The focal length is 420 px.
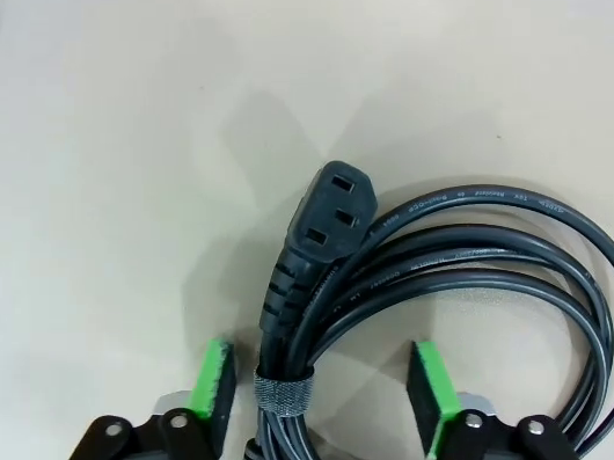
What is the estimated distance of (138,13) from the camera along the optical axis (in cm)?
12.1

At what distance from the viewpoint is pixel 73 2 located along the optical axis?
0.120 meters

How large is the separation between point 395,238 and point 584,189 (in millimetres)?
76

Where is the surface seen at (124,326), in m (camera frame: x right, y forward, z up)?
(-0.070, 0.148, -0.036)

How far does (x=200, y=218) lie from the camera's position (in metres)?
0.137

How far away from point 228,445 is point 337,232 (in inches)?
4.64

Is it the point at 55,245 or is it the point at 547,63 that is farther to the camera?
the point at 55,245

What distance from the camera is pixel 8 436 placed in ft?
0.553

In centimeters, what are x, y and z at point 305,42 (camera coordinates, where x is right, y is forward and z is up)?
(-0.1, 12.3, 5.9)

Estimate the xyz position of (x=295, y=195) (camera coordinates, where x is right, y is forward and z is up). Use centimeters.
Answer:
(-0.4, 13.5, 1.1)

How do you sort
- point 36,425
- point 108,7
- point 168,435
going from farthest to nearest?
point 36,425, point 108,7, point 168,435

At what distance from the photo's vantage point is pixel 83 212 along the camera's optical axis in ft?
0.453

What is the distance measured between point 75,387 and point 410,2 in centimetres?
20.0

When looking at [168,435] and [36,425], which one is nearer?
[168,435]

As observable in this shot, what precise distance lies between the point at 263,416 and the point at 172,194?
82 millimetres

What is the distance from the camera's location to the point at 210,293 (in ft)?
0.471

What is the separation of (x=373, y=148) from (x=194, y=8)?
7.5 cm

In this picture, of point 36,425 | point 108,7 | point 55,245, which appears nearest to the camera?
point 108,7

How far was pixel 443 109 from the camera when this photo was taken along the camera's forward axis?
0.415 ft

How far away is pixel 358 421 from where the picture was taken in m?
0.155

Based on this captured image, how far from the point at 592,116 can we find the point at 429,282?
3.45 inches

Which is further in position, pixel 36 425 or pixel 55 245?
pixel 36 425

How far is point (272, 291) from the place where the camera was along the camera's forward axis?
124 millimetres
